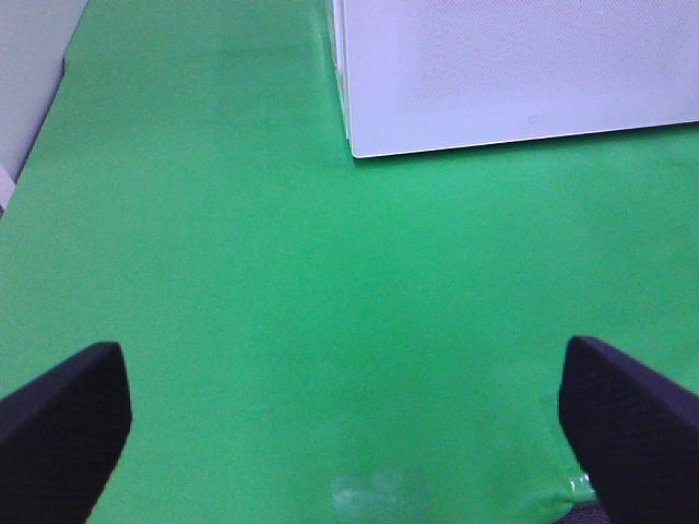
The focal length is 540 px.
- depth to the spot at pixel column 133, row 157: 588mm
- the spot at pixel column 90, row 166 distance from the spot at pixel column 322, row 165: 251mm
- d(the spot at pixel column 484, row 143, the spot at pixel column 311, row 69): 256mm
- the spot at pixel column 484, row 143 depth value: 552mm
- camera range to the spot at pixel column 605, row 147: 556mm
